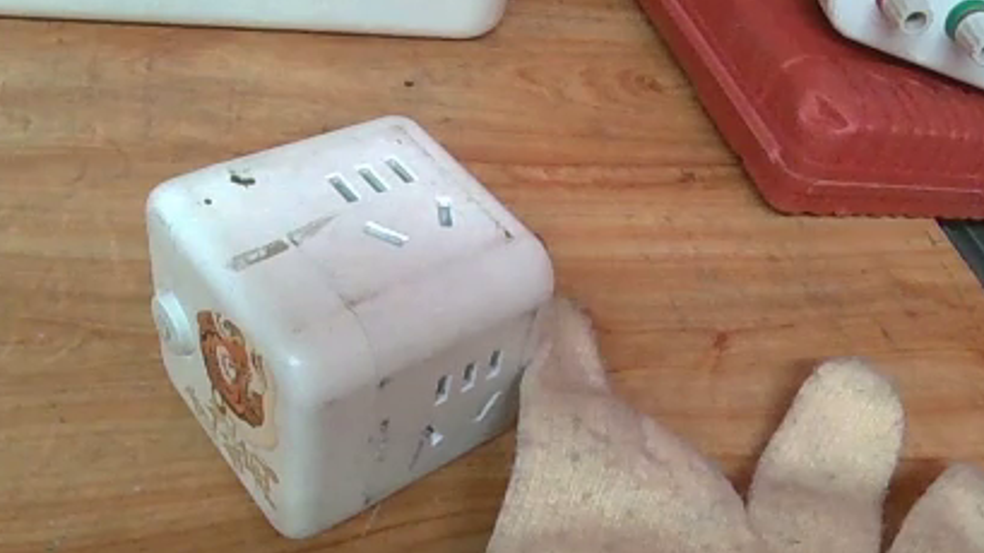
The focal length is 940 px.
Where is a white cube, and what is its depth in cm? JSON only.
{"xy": [350, 294], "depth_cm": 15.9}
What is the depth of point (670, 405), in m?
0.235
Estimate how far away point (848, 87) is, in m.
0.284
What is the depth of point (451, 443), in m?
0.195
